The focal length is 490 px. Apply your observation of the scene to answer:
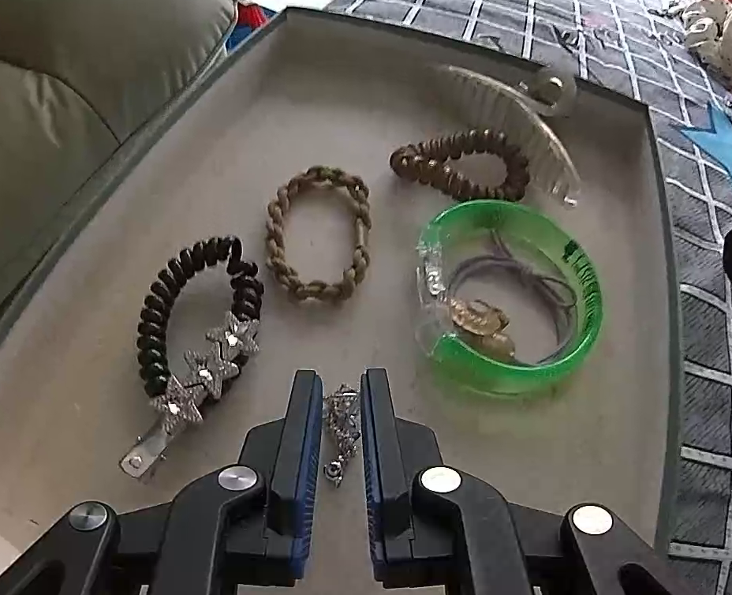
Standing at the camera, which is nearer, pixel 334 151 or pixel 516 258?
pixel 516 258

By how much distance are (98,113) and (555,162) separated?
40.0 cm

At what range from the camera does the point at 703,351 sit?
17.9 centimetres

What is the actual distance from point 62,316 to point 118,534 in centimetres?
10.8

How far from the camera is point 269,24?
0.226 m

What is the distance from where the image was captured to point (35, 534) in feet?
0.389

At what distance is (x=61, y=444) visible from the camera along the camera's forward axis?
134mm

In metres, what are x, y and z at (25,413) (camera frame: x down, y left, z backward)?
(0.042, 0.114, -0.132)

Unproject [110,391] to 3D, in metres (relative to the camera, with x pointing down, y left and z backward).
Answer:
(0.033, 0.085, -0.146)

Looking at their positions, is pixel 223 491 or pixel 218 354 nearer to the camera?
pixel 223 491

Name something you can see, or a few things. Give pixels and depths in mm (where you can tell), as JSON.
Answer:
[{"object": "black coil tie", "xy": [154, 320]}, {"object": "brown coil tie", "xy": [453, 166]}, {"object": "small silver pendant", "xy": [341, 419], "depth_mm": 149}, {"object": "braided tie", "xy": [319, 237]}, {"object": "star clip", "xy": [213, 364], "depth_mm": 141}, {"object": "grey tray", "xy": [659, 226], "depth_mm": 177}]

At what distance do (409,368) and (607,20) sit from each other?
383mm

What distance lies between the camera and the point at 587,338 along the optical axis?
0.523 feet

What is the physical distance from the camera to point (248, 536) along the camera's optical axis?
0.237ft

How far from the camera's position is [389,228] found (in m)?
0.192

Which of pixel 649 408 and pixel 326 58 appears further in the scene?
pixel 326 58

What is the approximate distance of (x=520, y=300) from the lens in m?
0.180

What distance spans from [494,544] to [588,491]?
0.328 ft
